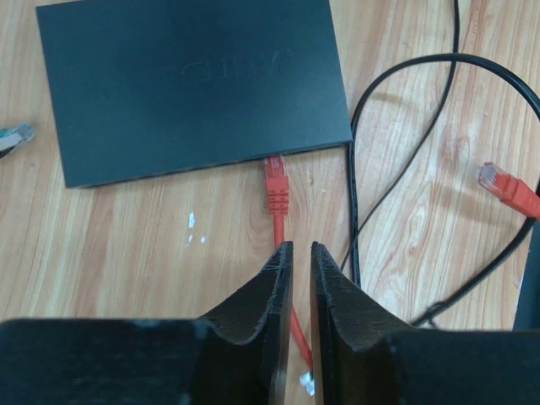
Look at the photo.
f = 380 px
Distance of the red plug near (277, 179) from the lens? A rough figure will do.
22 centimeters
Which is further off, the loose red connector near (501, 183) or the wooden table near (98, 247)?
the wooden table
Work out how far the flat black switch near (187, 79) is from the camera's viewpoint. A rough figure will do.
21 centimeters
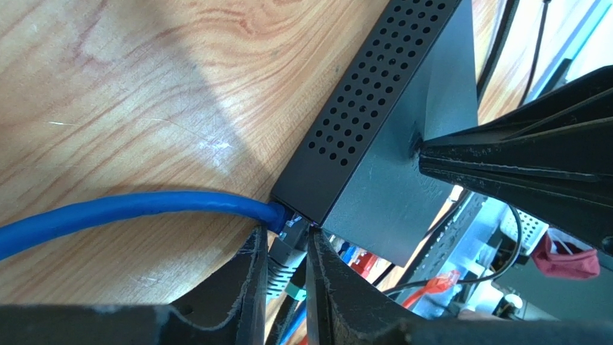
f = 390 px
Distance of the black box near (387, 184) from the lens? A rough figure will do.
16 centimeters
Which is further off, the spot at (310, 158) or the spot at (428, 147)?
the spot at (428, 147)
Work out how far the spot at (349, 297) is from the camera's viewpoint. A rough figure will do.
8 centimeters
